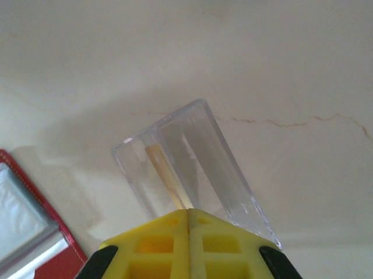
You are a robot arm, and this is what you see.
depth reading for the spot at pixel <309, 68> ... 7.2 inches.
the spot at pixel <352, 163> camera range ... 7.5 inches.
viewer distance to the spot at pixel <302, 22> ... 7.1 inches.
the spot at pixel <155, 232> distance from lens ... 2.8 inches.
dist the spot at pixel <285, 66> to the spot at pixel <309, 68> ... 0.8 inches.
the spot at pixel <172, 89> depth ... 7.3 inches.
